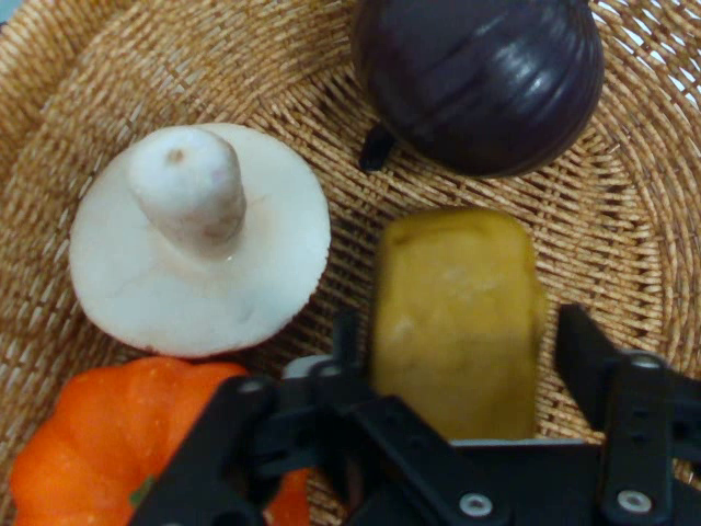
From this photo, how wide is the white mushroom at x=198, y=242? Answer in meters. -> 0.078m
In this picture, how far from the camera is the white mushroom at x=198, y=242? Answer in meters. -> 0.180m
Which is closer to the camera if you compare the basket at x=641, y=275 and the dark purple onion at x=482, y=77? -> the dark purple onion
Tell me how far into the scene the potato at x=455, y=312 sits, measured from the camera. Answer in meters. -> 0.182m
